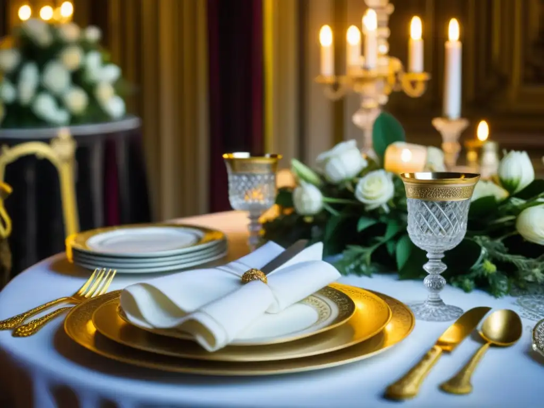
The gold knife — depth? ~963 mm
I'd like to know how much farther the white dinner plate at (144, 240) is than the gold charger plate at (222, 367) from where the camera is. ~554 mm
Quick one: how much further out is the spot at (410, 260) than the spot at (440, 230)? ~182 mm
which of the spot at (313, 199) and the spot at (332, 333) does the camera see from farther away the spot at (313, 199)
